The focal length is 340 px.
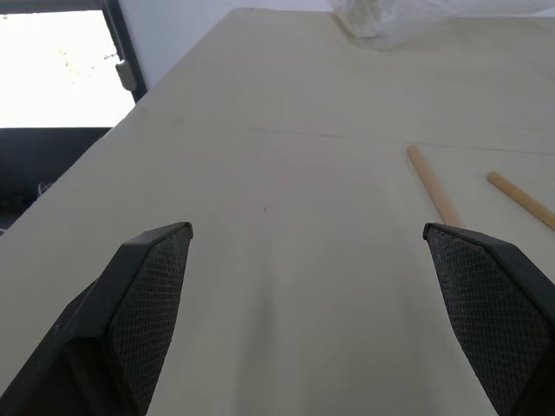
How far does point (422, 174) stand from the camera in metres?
0.260

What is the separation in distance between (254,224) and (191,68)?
30.5 centimetres

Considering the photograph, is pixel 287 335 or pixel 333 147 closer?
pixel 287 335

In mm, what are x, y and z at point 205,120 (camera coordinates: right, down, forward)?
(-71, -86, 335)

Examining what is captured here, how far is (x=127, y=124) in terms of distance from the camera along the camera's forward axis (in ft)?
1.101

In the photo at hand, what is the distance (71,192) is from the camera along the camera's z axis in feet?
0.852

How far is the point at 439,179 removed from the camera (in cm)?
25.5

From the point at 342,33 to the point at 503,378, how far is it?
1.784 feet

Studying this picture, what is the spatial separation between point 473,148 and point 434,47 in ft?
0.819

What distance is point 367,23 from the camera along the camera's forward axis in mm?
449

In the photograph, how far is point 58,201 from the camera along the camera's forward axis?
0.252 metres

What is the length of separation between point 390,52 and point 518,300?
466mm

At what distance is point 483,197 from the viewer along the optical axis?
240mm

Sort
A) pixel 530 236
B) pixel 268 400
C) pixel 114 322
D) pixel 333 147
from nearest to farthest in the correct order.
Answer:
pixel 114 322, pixel 268 400, pixel 530 236, pixel 333 147

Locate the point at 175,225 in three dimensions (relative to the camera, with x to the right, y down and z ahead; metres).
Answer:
(-0.029, 0.005, 0.097)

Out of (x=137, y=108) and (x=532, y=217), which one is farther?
(x=137, y=108)

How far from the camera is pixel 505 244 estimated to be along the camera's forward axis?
75mm

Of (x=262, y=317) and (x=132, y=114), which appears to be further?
(x=132, y=114)

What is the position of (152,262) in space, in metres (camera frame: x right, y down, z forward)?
(-0.027, 0.011, 0.073)

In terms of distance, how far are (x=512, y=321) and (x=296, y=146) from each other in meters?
0.245

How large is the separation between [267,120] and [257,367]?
0.236 m

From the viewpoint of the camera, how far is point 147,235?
0.085 m

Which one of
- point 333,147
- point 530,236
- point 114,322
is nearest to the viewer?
point 114,322
